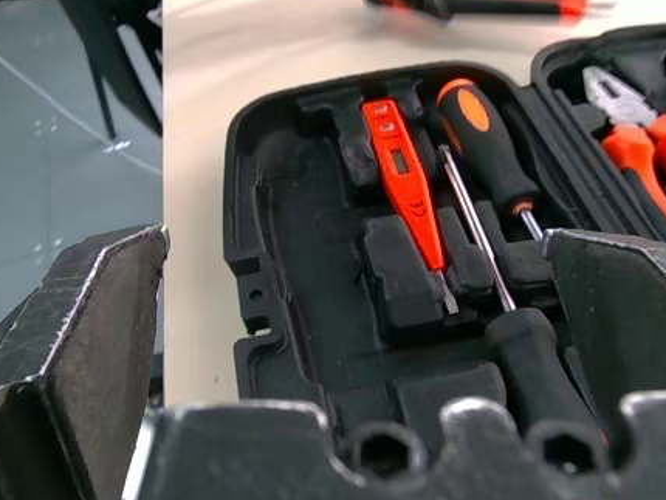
Q: What's the z-distance of the spot at pixel column 228, row 474 from the camera?
A: 4.7 centimeters
Q: Depth to the spot at pixel column 604, row 22, please.
A: 37.1 centimeters
Q: Tell which is farther away: the spot at pixel column 62, row 284 or the spot at pixel column 230, row 310.
A: the spot at pixel column 230, row 310
Q: Work out whether the spot at pixel column 175, row 364 or the spot at pixel column 274, row 19 is the more distant one.
A: the spot at pixel column 274, row 19
Q: How far away from the viewer does the spot at pixel column 618, row 296 sit?
A: 8.1 centimeters
Q: How far is the spot at pixel column 604, row 22 located from the spot at pixel column 175, row 364?
A: 31.9 centimeters
Q: how far between the spot at pixel column 230, row 310 and the spot at pixel column 274, row 19
A: 23.5 centimeters
Q: Say how far the spot at pixel column 228, row 474 is from the spot at pixel column 62, row 284.
A: 3.4 centimeters
